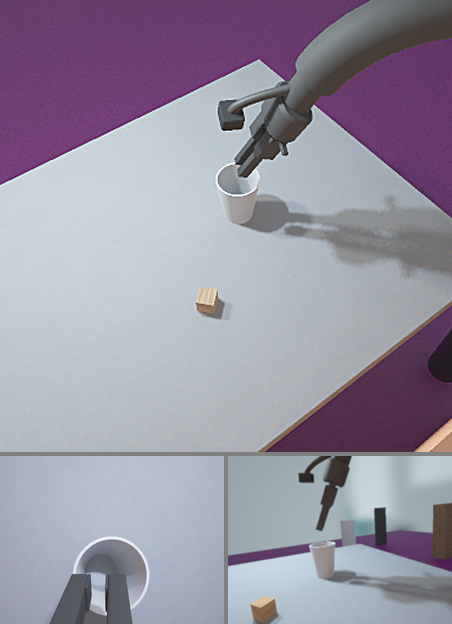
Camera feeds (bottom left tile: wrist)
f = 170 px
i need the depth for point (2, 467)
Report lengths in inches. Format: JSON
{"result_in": 10.4}
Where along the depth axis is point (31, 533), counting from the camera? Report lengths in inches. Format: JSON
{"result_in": 10.3}
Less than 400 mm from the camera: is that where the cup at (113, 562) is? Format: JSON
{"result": true}
